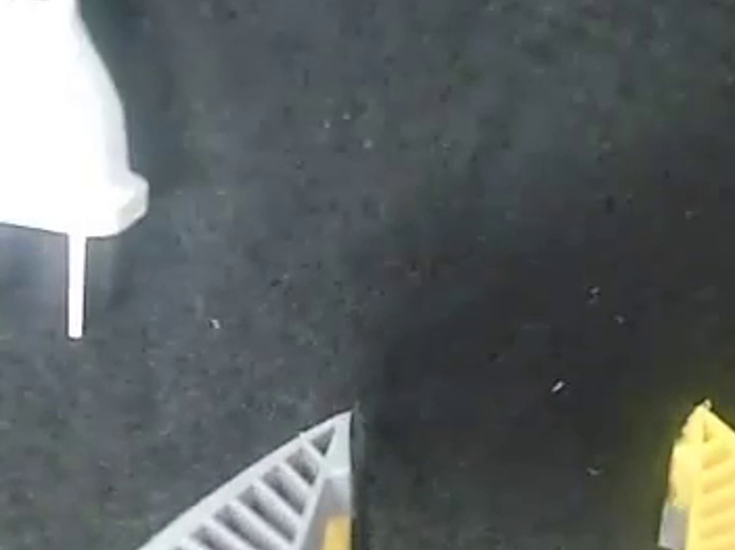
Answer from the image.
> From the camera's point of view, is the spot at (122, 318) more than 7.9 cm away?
yes
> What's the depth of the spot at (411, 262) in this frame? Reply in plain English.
The spot at (411, 262) sits 12 cm from the camera.
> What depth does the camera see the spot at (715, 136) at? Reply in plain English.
The distance between the lens and the spot at (715, 136) is 11 cm.
